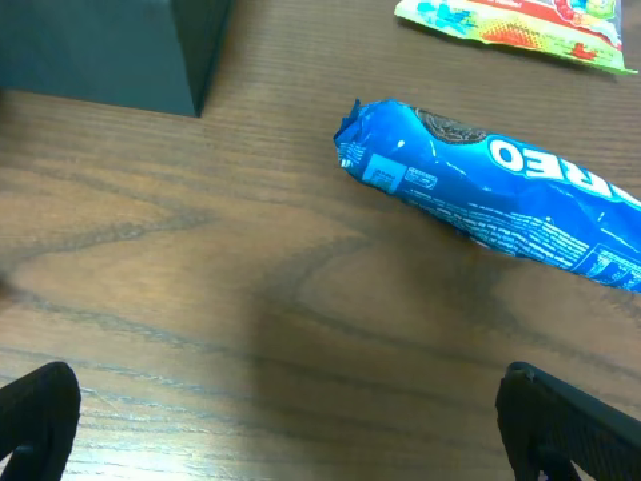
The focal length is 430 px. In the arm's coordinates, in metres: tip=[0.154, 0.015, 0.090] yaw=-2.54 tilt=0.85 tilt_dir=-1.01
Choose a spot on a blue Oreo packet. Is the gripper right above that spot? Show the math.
Blue Oreo packet: at (525, 201)
Going straight down, the gripper lands at: (276, 413)
Error right in the picture ≈ 0.108 m
Error up in the picture ≈ 0.087 m
Picture right, in the arm's axes = (cos(yaw), sin(yaw)) = (cos(-2.54), sin(-2.54)) = (-0.824, -0.566)
Picture up, in the arm's axes = (-sin(yaw), cos(yaw)) = (0.566, -0.824)
Move = error right × picture right + error up × picture up = 0.108 × (-0.824, -0.566) + 0.087 × (0.566, -0.824) = (-0.040, -0.133) m
New position = tip + move = (0.154, 0.015) + (-0.040, -0.133) = (0.114, -0.118) m
Length of the move = √((-0.040)² + (-0.133)²) = 0.139 m
Lined up (within 0.02 m)? 0.139 ≥ 0.02, so no
